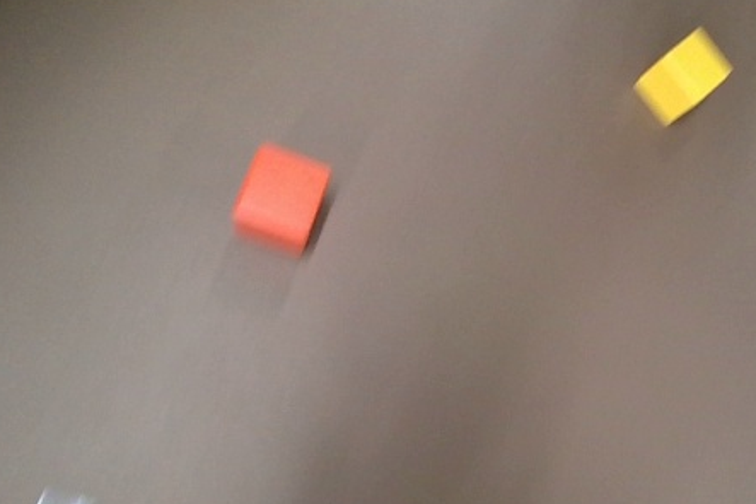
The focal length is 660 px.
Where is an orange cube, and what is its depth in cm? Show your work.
Pixel: (277, 205)
Edges: (265, 240), (297, 154)
Size in pixels = √((297 - 265)² + (240 - 154)²) = 92 px
Actual size ≈ 6.3 cm
Depth = focal length · actual size / size in pixels = 660 · 6.3 / 92 = 45.2 cm
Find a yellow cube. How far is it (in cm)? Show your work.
Pixel: (690, 72)
Edges: (648, 106), (718, 49)
Size in pixels = √((718 - 648)² + (106 - 49)²) = 90 px
Actual size ≈ 7.8 cm
Depth = focal length · actual size / size in pixels = 660 · 7.8 / 90 = 57.2 cm
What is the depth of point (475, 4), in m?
0.57
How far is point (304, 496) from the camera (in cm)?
45.3
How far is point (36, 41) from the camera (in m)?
0.45
